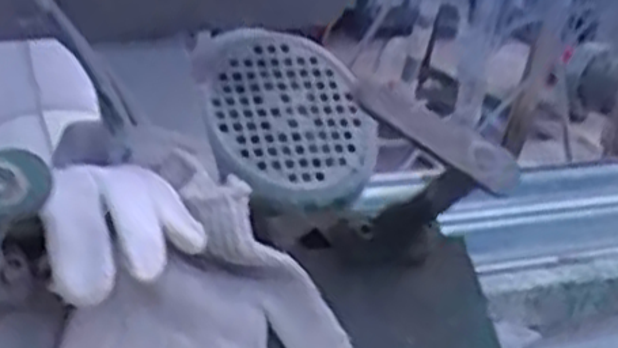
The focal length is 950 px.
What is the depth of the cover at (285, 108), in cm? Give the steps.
Edge pixels: (205, 122), (377, 122)
Actual size: about 11.4 cm
Size in pixels = 377 - 205 = 172 px
Distance from the camera = focal length * actual size / size in pixels = 950 * 11.4 / 172 = 63.0 cm
